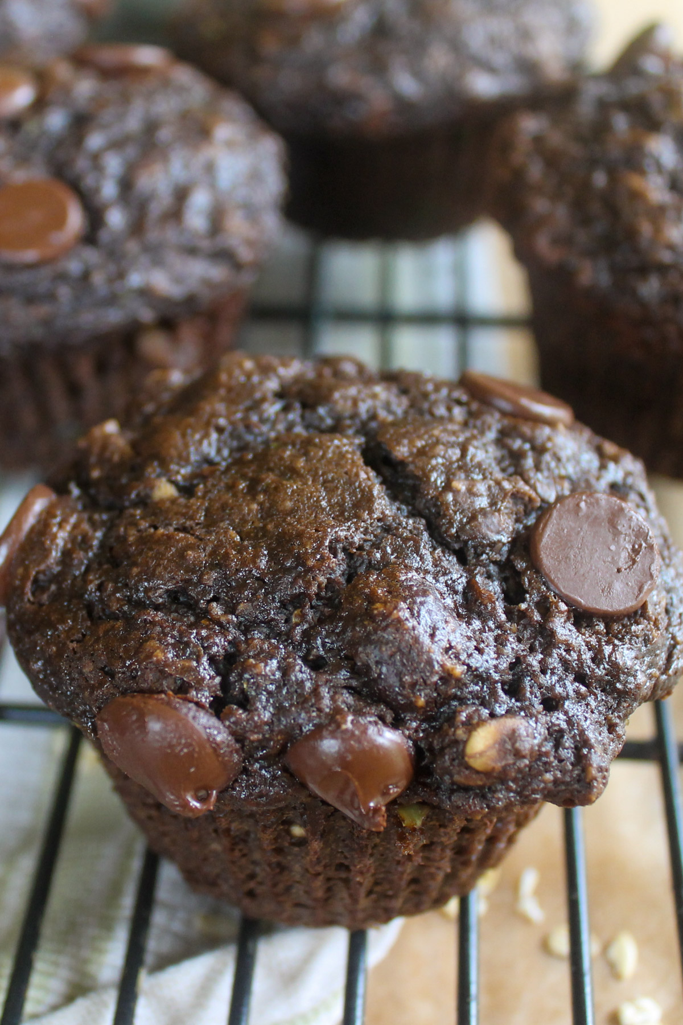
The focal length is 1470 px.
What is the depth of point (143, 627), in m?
0.211
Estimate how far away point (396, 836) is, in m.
0.212
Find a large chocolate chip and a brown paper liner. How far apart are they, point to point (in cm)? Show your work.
Large chocolate chip: at (170, 749), depth ≈ 20.0 cm
Brown paper liner: at (325, 856), depth ≈ 21.9 cm
Offset in the image plane ≈ 2.8 cm
Depth offset = 21.9 - 20.0 = 1.9 cm
Distance = √(offset in the image plane² + depth offset²) = √(2.8² + 1.9²) = 3.4 cm
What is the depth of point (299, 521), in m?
0.216
